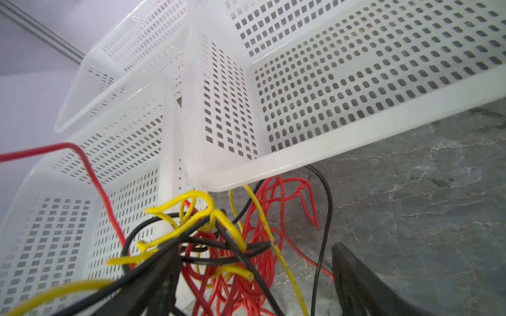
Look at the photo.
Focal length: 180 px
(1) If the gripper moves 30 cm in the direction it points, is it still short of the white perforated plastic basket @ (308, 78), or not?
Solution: No
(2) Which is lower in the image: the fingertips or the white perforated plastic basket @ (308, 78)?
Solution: The fingertips are lower in the image.
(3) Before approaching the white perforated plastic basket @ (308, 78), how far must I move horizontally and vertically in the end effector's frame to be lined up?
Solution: You'd move 75 mm right and 63 mm up.
